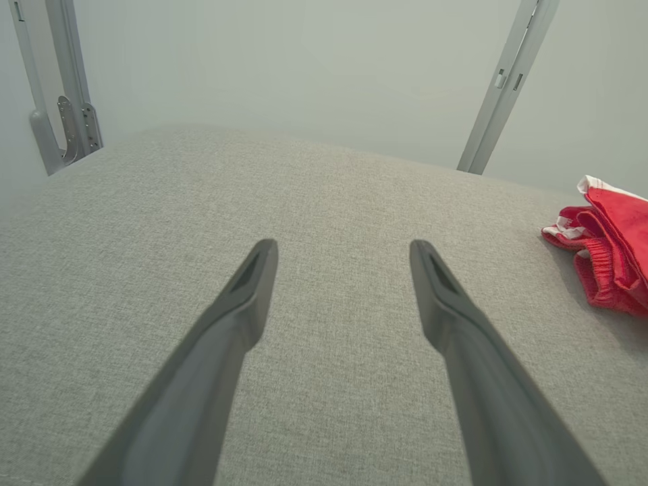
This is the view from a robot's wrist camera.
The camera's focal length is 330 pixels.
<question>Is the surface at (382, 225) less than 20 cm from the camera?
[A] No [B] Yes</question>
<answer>[A] No</answer>
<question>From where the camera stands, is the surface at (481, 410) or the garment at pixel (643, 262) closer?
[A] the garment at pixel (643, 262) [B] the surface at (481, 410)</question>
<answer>[B] the surface at (481, 410)</answer>
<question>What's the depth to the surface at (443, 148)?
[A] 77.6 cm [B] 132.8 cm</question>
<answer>[A] 77.6 cm</answer>
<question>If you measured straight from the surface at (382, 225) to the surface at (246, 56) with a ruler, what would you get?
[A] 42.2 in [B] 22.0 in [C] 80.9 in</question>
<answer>[B] 22.0 in</answer>
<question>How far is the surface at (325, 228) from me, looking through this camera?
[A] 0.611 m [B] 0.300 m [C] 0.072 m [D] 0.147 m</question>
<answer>[B] 0.300 m</answer>
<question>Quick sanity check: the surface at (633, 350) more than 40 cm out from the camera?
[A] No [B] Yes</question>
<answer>[A] No</answer>
